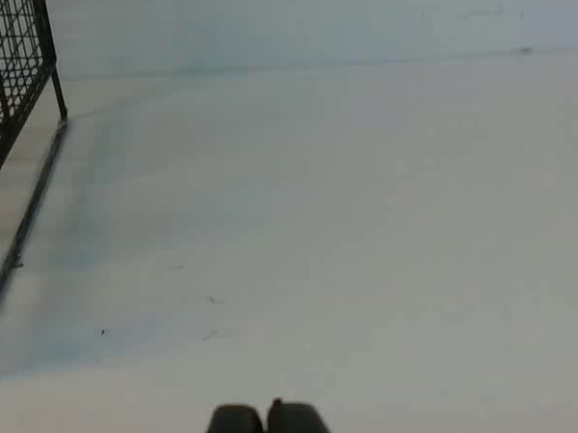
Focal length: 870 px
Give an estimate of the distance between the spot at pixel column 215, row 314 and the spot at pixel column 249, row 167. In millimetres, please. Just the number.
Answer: 142
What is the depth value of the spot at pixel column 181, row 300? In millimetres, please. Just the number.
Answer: 427
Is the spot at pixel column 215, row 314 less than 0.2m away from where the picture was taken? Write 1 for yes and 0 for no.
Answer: 0
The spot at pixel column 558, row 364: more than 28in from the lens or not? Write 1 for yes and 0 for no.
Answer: 0
